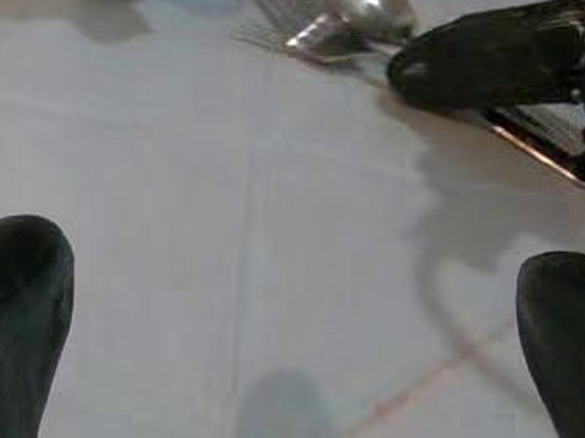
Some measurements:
(1) Can you tell if the spot at pixel (425,175) is closer to the camera than the spot at pixel (360,286)?
Solution: nope
(2) How far apart, point to point, are the spot at pixel (534,202) and the spot at pixel (500,262)? (in mm)
Solution: 34 millimeters
(3) What's the range from the camera to the spot at pixel (442,192)? (in mm)
Solution: 227 millimeters
(4) Measure how far the spot at pixel (360,286) and the spot at pixel (19,348) are from each other. (in mm)
Solution: 126 millimeters
(5) Now find how far the spot at pixel (425,175) is from the spot at pixel (431,284). (in mm)
Solution: 50 millimeters
(6) Tell me if the spot at pixel (500,262) is beyond 500 millimeters from the camera.
Solution: nope
